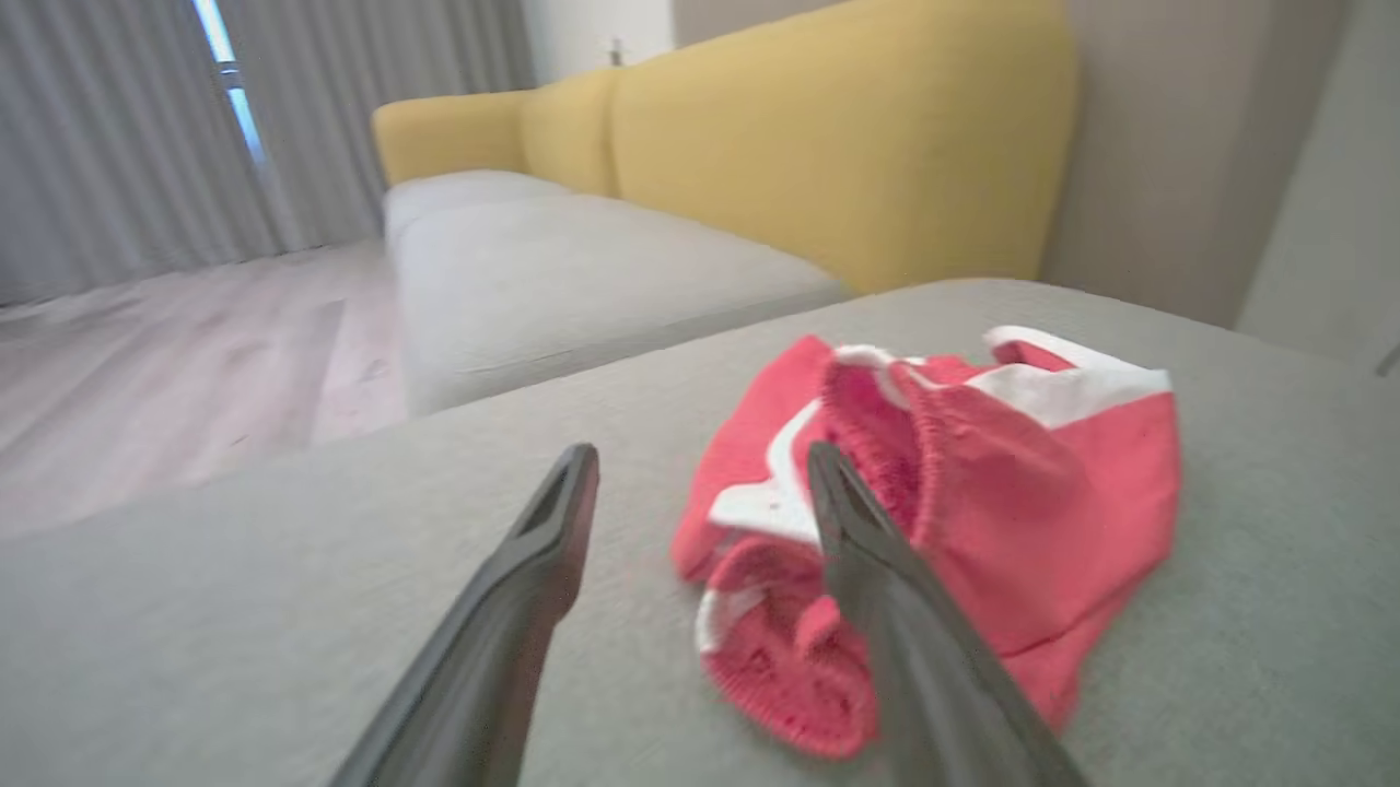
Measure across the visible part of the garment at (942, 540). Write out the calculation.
Physical span ≈ 19.2 cm
Opposite edges: (672, 554), (1172, 529)
Apparent span = √((1172 - 672)² + (554 - 529)²) = 501 px
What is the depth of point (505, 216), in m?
1.10
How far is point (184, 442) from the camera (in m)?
1.13
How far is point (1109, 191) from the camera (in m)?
0.73
